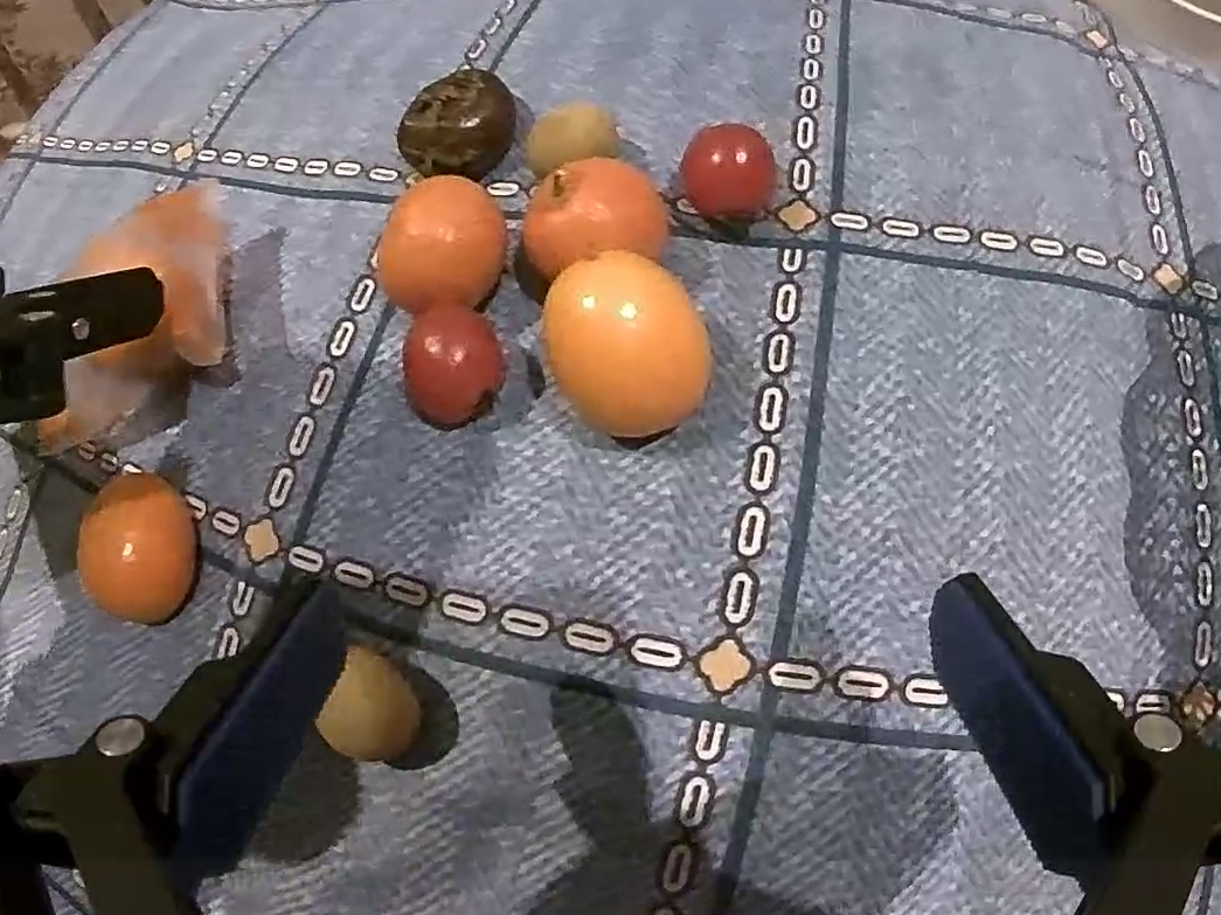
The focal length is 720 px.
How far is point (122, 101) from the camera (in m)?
0.282
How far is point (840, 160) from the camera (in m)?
0.216
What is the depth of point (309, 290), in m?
0.218
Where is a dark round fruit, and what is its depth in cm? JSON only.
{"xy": [455, 357], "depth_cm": 17.6}
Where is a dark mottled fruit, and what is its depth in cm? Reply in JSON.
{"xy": [462, 124], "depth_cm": 22.1}
